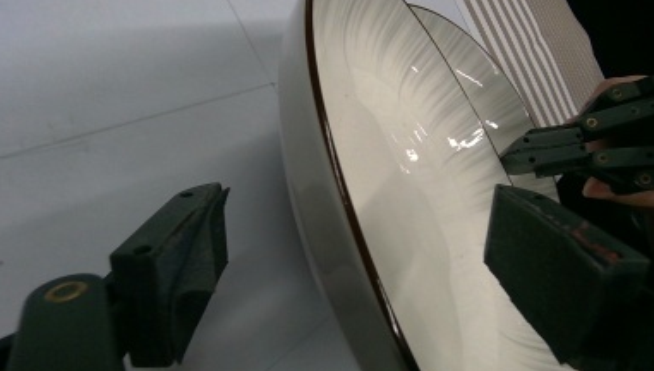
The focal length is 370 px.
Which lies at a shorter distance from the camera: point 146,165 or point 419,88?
Point 146,165.

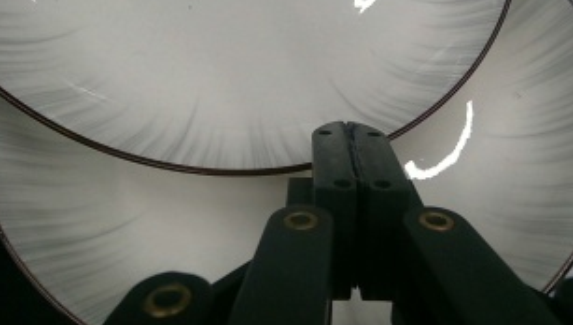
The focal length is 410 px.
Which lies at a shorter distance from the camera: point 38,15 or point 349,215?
Point 349,215.

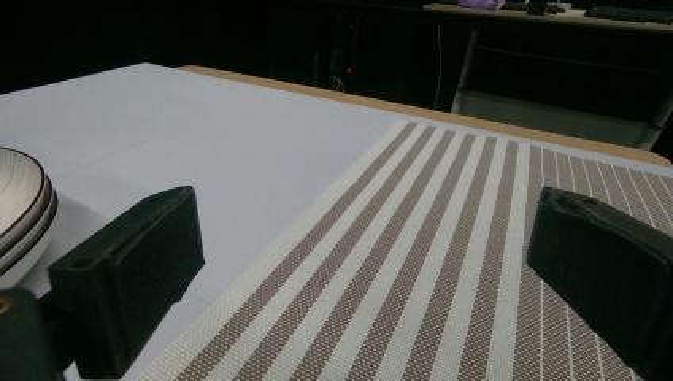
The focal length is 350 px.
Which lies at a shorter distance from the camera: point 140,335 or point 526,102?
Point 140,335.

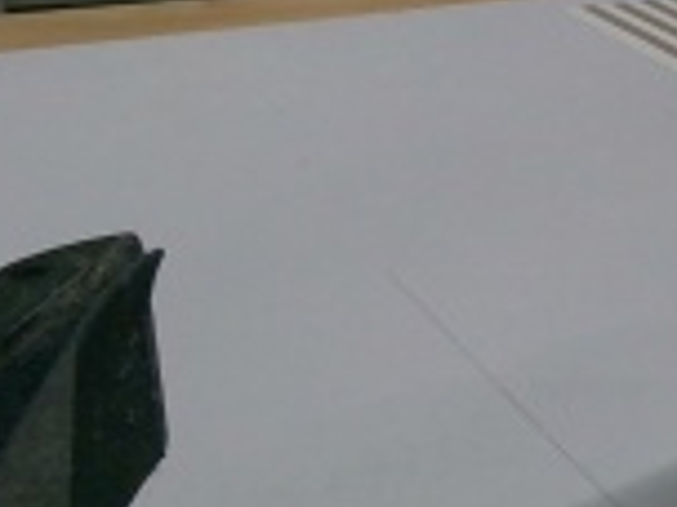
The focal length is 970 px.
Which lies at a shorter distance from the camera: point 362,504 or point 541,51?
Point 362,504.

